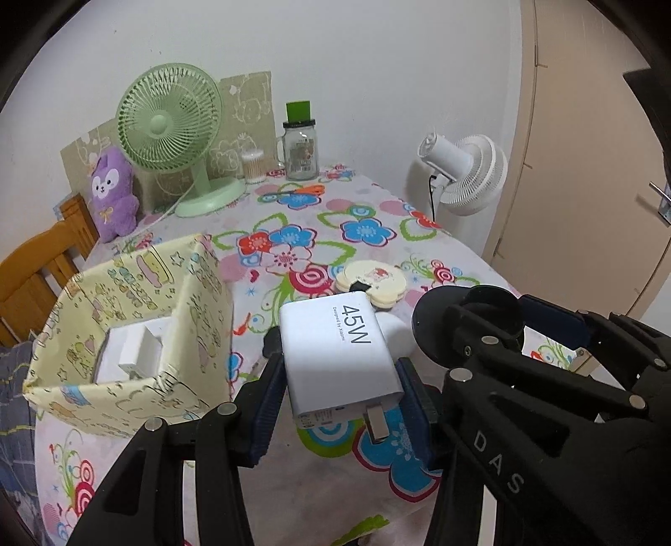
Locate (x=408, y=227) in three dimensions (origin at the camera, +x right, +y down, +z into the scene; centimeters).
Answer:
(11.1, -10.5, 38.9)

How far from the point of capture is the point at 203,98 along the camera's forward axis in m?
0.287

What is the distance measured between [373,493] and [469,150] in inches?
34.15

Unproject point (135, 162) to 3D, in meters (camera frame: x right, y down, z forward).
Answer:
(-0.382, -0.247, 0.326)

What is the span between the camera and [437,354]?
5.01 inches

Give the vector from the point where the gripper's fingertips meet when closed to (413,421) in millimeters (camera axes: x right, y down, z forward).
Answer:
(27, 10, -49)

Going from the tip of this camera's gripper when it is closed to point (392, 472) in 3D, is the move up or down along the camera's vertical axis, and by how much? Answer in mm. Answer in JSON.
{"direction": "down", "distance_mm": 97}

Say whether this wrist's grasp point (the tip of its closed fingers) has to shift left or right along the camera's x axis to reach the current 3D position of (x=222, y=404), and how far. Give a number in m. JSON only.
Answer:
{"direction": "left", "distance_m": 0.039}

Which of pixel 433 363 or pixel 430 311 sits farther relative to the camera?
pixel 433 363

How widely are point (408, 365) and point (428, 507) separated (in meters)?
0.133

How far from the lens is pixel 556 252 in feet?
2.763

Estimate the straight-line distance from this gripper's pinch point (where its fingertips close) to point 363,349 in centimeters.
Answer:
2.7

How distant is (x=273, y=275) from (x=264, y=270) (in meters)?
0.016

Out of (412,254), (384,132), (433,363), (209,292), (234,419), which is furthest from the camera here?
(384,132)

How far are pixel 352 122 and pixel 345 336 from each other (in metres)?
0.722

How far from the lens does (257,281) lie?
305 mm

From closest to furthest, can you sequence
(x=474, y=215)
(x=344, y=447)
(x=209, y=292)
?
(x=344, y=447) → (x=209, y=292) → (x=474, y=215)

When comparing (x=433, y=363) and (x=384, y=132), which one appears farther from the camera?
(x=384, y=132)

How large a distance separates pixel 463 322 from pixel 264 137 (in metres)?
0.661

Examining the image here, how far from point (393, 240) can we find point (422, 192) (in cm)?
65.9

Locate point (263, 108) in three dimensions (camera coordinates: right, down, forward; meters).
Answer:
(-0.188, -0.464, 0.504)

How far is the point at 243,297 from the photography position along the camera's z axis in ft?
0.940

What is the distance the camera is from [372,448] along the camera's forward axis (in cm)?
17.0

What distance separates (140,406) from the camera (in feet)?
0.366

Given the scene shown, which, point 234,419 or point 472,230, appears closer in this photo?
point 234,419

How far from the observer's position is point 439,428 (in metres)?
0.068

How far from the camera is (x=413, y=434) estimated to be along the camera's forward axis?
0.080 meters
